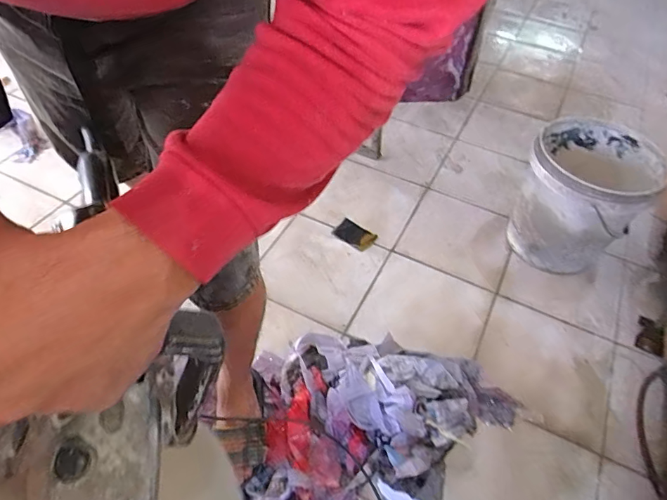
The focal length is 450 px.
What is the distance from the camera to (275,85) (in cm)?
24.0

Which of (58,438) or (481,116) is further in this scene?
(481,116)

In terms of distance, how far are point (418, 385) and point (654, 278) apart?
0.834m

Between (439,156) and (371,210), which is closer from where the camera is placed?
(371,210)

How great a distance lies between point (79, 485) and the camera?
0.876 ft

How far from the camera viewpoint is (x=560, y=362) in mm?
1069

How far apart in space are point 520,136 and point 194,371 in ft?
5.038

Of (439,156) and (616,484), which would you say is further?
(439,156)

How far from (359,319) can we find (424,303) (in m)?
0.170

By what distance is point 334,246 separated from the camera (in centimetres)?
126.3

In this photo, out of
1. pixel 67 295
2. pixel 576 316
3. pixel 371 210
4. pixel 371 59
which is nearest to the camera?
pixel 67 295

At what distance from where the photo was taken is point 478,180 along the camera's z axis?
1485 mm

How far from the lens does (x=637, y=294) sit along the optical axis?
3.917 feet

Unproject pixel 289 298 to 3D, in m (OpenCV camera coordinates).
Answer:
(-0.109, 0.121, 1.137)

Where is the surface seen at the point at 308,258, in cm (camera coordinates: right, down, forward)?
(-6.6, 2.4, 123.0)

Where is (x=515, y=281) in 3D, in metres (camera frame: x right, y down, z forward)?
(0.501, 0.088, 1.239)

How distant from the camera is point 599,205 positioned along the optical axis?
1.016 m

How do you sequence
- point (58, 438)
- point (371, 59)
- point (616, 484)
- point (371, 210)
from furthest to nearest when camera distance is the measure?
point (371, 210) → point (616, 484) → point (58, 438) → point (371, 59)

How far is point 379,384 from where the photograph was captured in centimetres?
80.5

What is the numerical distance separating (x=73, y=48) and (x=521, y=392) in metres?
1.019

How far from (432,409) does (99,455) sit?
70.7cm

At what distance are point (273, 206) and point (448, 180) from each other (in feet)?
4.255

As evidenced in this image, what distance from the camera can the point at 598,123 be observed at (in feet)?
3.829
